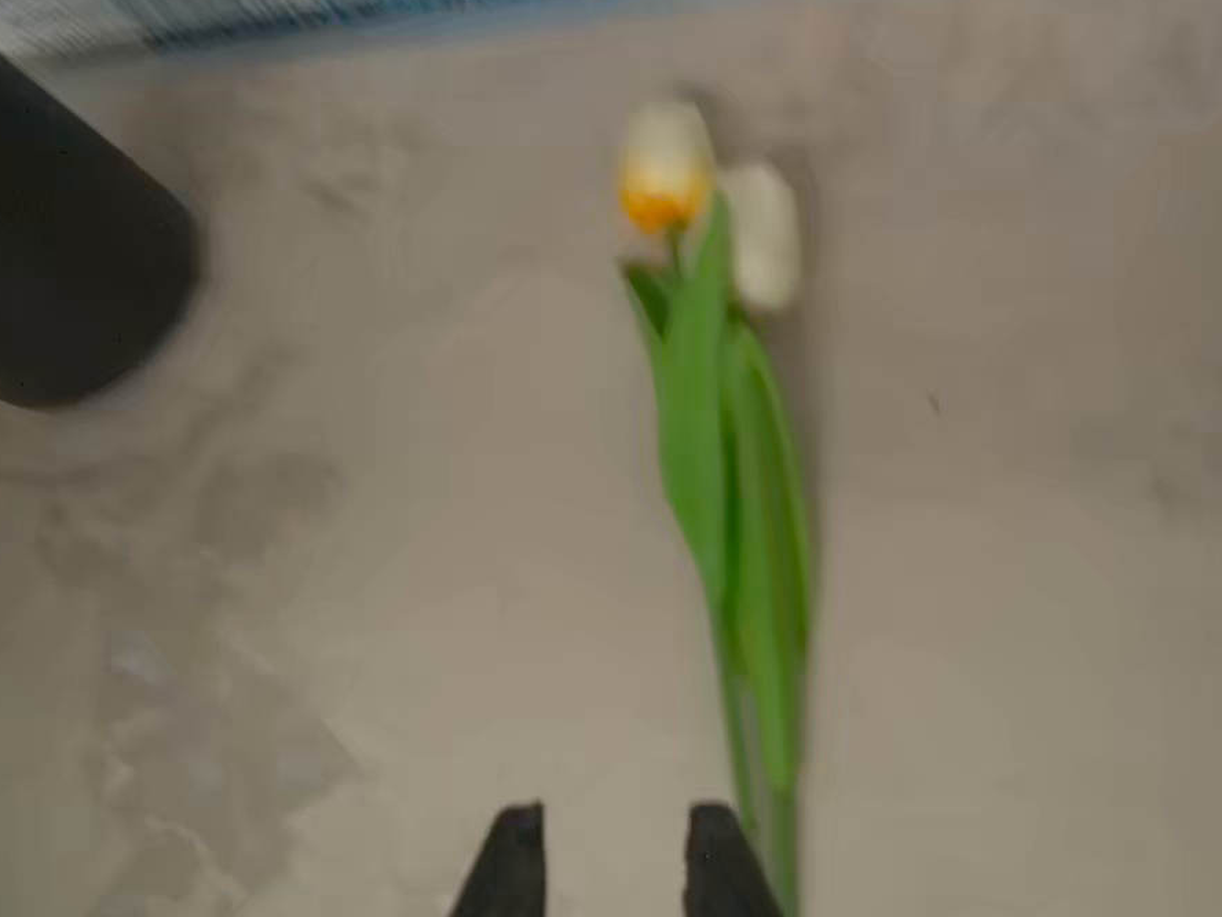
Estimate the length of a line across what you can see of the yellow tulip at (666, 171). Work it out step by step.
Physical span ≈ 4.1 cm
Edges: (666, 102), (666, 232)
Apparent span = 232 - 102 = 130 px
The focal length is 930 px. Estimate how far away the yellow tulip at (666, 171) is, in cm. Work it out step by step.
Distance from the camera = focal length * physical span / apparent span = 930 * 4.1 / 130 = 29.3 cm
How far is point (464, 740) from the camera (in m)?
0.276
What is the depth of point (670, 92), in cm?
35.5
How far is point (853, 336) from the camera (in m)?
0.295
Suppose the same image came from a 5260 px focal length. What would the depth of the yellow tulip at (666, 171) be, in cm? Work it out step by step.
Distance from the camera = focal length * physical span / apparent span = 5260 * 4.1 / 130 = 165.9 cm
